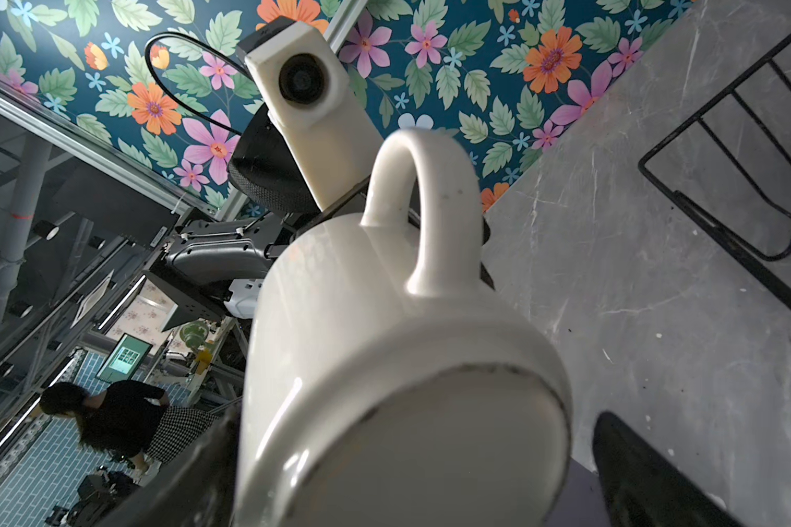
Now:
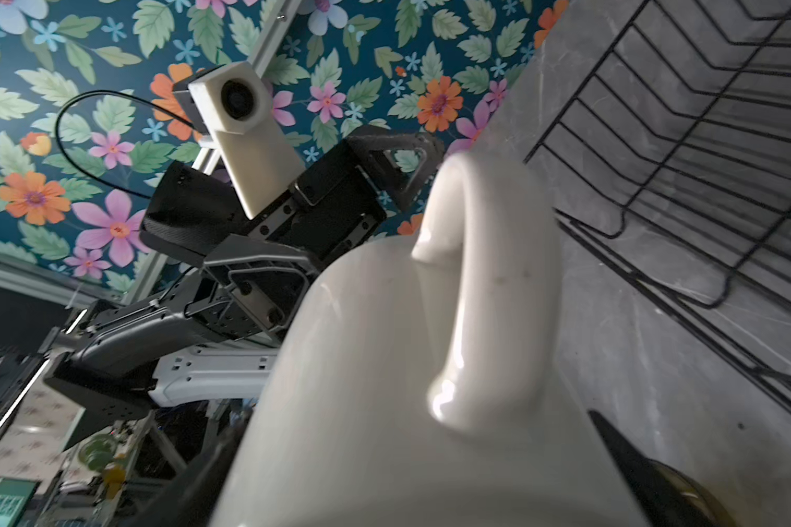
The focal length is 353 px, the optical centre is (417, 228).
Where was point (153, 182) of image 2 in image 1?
[250, 110]
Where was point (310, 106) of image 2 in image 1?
[408, 47]
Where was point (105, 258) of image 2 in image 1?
[205, 173]
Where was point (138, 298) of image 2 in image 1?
[228, 217]
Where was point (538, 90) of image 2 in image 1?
[688, 54]
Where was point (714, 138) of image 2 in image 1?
out of view
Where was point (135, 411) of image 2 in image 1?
[211, 315]
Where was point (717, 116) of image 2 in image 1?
out of view
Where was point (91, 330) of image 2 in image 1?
[184, 236]
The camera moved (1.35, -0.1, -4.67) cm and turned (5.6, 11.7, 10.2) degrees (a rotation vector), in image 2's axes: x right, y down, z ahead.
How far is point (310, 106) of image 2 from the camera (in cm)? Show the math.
Same point in image 1: (408, 47)
Lens distortion: small, but non-square pixels can throw off triangulation
Depth by eye ≈ 65.3 cm
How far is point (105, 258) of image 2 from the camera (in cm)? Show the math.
Same point in image 1: (205, 173)
Lens distortion: small
Without the rotation = (205, 173) rotated by (-5.6, -11.7, -10.2) degrees = (89, 253)
Parallax in x = 89 - 105 = -16 px
Pixels from centre = 89 - 417 = -328 px
Depth = (focal length * move right - pixels from centre * move ahead) / parallax = (353 * 1.35 - (-328) * (-4.67)) / (-16) = (476.55 - 1531.76) / (-16) = -1055.21 / (-16) = 66.0 cm
